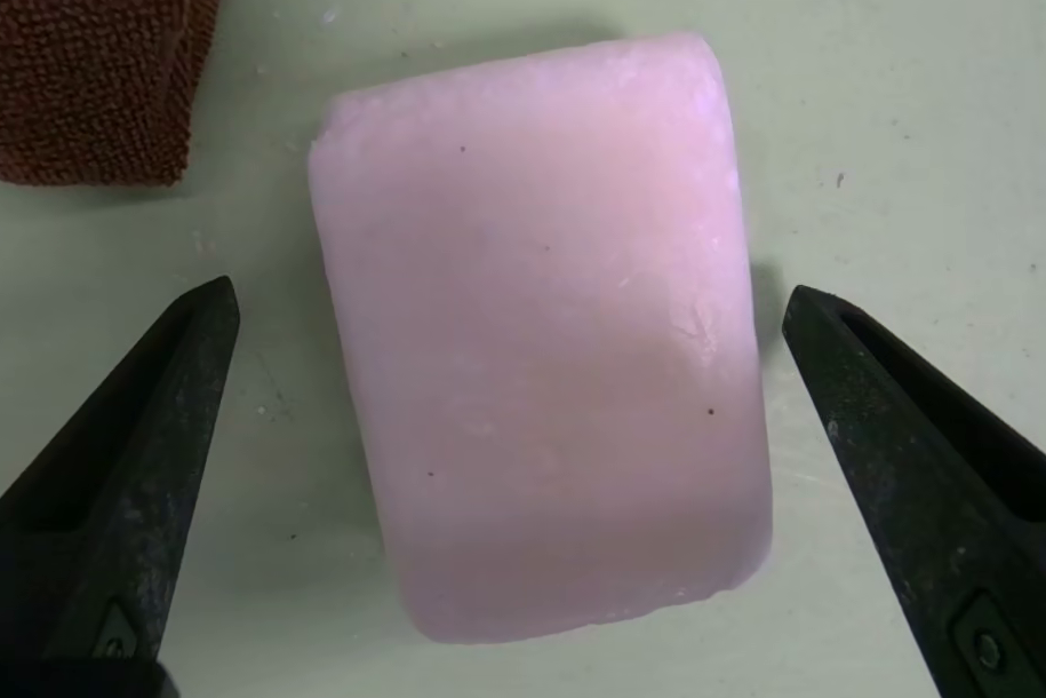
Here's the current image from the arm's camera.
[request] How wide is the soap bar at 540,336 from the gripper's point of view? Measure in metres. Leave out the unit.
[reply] 0.059
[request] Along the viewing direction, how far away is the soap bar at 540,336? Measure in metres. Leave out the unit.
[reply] 0.103
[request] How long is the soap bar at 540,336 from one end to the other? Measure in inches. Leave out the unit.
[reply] 3.3
